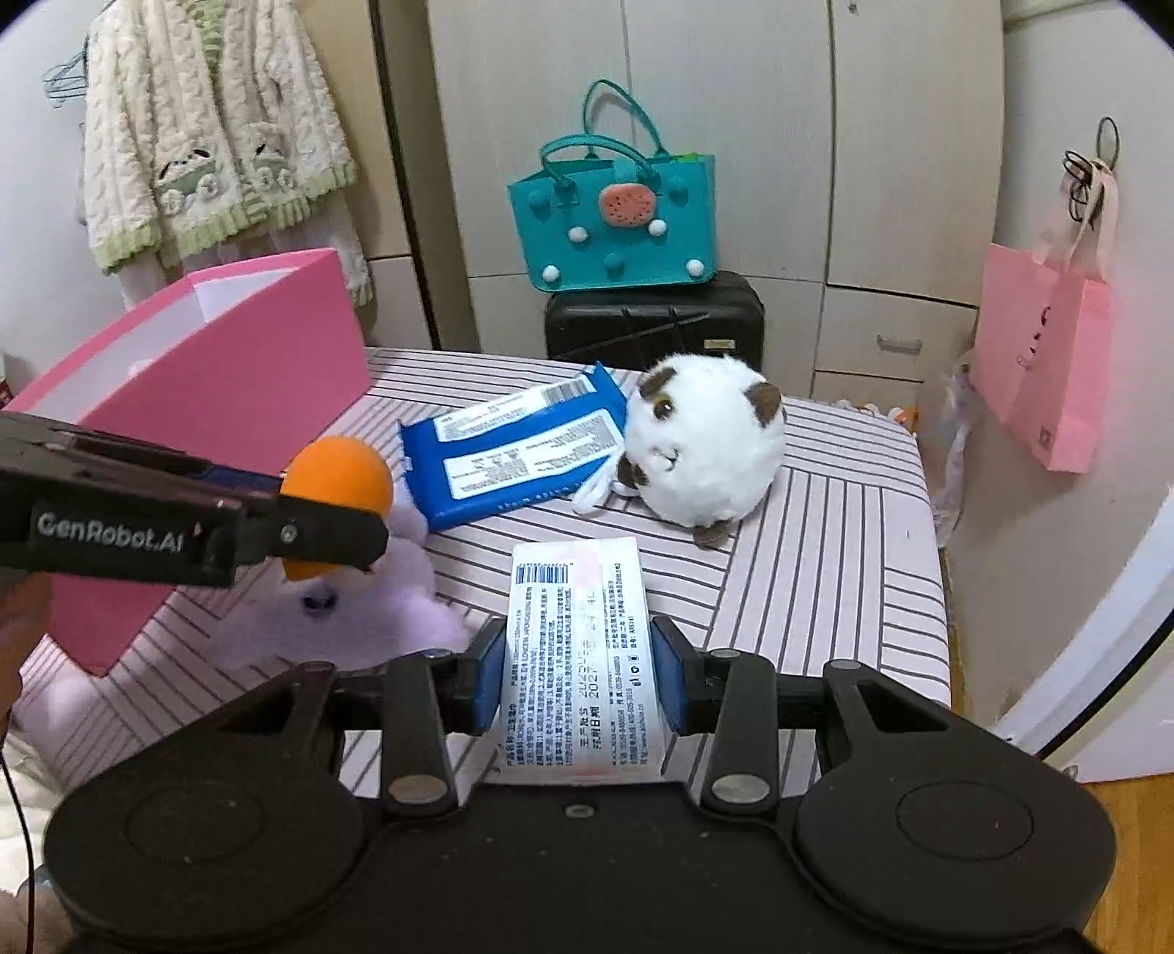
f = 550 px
How far does the camera sit from the purple plush at column 348, row 617 (inches)?
Answer:
The purple plush at column 348, row 617 lies at roughly 7.0 in from the camera.
Any idea how wide the white plush at column 703, row 465 is (inches)?
Answer:
Width-wise, the white plush at column 703, row 465 comes in at 2.7 in.
How far apart are the white plush at column 703, row 465 and the pink box at column 234, row 365 in real space, point to point (inches)?
Answer:
The pink box at column 234, row 365 lies at a distance from the white plush at column 703, row 465 of about 9.7 in.
